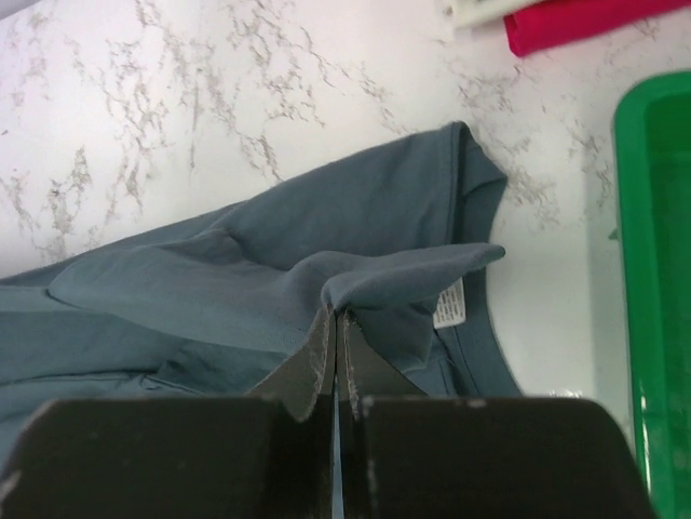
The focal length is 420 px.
100 millimeters: is the surface at 551,69 farther than that from the camera?
Yes.
500 millimeters: is the surface at 516,354 farther than that from the camera?
No.
110 millimeters: is the surface at 660,158 farther than that from the camera?
Yes.
1100 millimeters: is the surface at 65,210 farther than that from the camera?
No.
200 millimeters: is the surface at 157,359 farther than that from the camera?
Yes.
